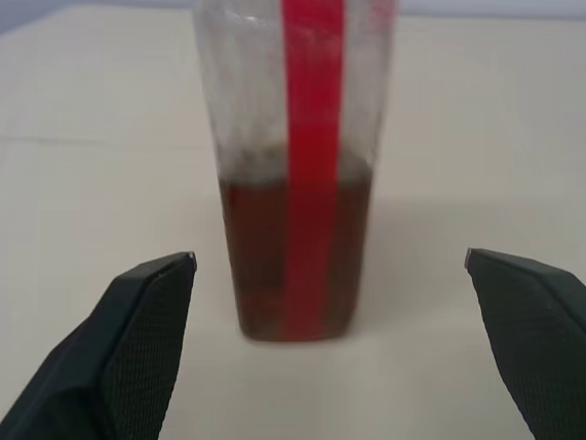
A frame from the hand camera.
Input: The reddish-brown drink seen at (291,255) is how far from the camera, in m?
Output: 0.123
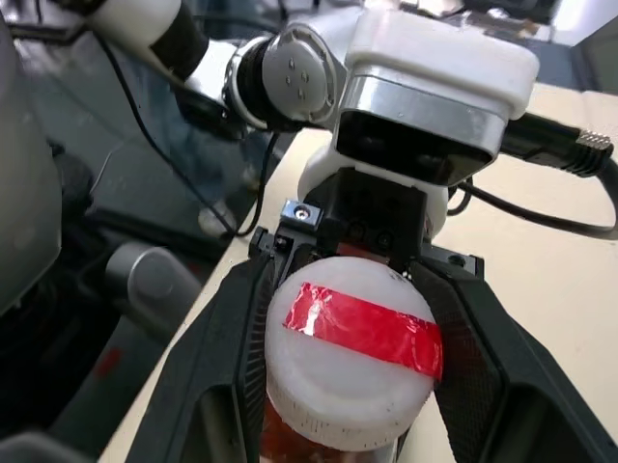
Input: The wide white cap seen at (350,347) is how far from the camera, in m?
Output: 0.073
